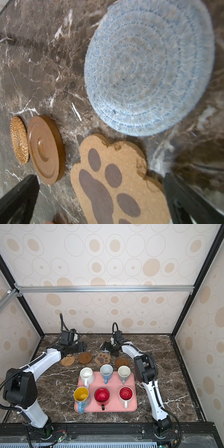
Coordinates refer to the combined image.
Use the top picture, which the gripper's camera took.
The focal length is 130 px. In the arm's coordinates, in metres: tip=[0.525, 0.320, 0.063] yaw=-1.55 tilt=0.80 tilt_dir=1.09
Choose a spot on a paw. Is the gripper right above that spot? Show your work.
Paw: at (112, 182)
Spot straight below the gripper: (124, 161)
Error right in the picture ≈ -0.014 m
Error up in the picture ≈ -0.026 m
Picture right, in the arm's axes = (cos(yaw), sin(yaw)) = (cos(-1.55), sin(-1.55)) = (0.021, -1.000)
Picture up, in the arm's axes = (-sin(yaw), cos(yaw)) = (1.000, 0.021)
Move = error right · picture right + error up · picture up = -0.014 · (0.021, -1.000) + (-0.026) · (1.000, 0.021) = (-0.026, 0.013) m
Target = tip + move = (0.525, 0.320) + (-0.026, 0.013) = (0.499, 0.333) m
Distance to move = √((-0.026)² + 0.013²) = 0.029 m
Lined up (within 0.02 m)? 0.029 ≥ 0.02, so no
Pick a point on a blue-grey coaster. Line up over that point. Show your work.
Blue-grey coaster: at (149, 65)
Spot straight below the gripper: (124, 161)
Error right in the picture ≈ 0.020 m
Error up in the picture ≈ 0.078 m
Picture right, in the arm's axes = (cos(yaw), sin(yaw)) = (cos(-1.55), sin(-1.55)) = (0.021, -1.000)
Picture up, in the arm's axes = (-sin(yaw), cos(yaw)) = (1.000, 0.021)
Move = error right · picture right + error up · picture up = 0.020 · (0.021, -1.000) + 0.078 · (1.000, 0.021) = (0.078, -0.018) m
Target = tip + move = (0.525, 0.320) + (0.078, -0.018) = (0.603, 0.302) m
Distance to move = √(0.078² + (-0.018)²) = 0.080 m
Lined up before moving (within 0.02 m)? 0.080 ≥ 0.02, so no
